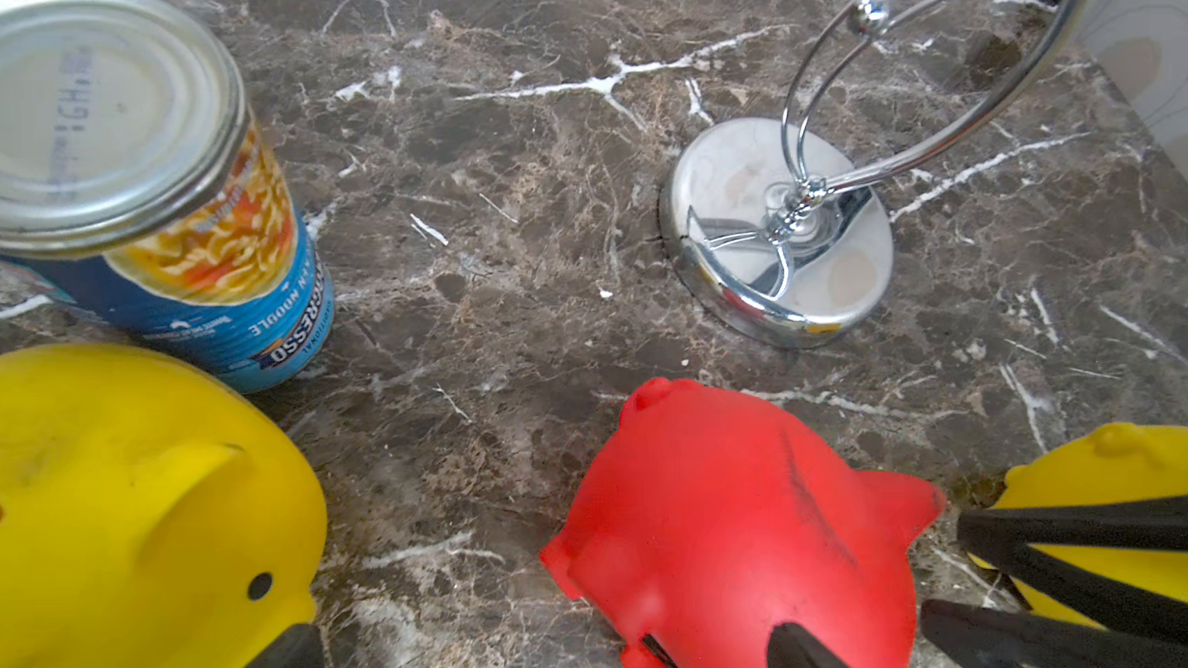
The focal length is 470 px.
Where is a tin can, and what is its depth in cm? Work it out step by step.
Location: (71, 141)
Endpoints: (49, 294), (209, 31)
Apparent size = sqrt((209 - 49)**2 + (294 - 31)**2) = 308 px
Real size ~ 8.4 cm
Depth = focal length * real size / apparent size = 470 * 8.4 / 308 = 12.8 cm
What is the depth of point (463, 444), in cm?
22.6
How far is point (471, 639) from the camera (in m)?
0.200
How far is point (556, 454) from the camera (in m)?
0.232
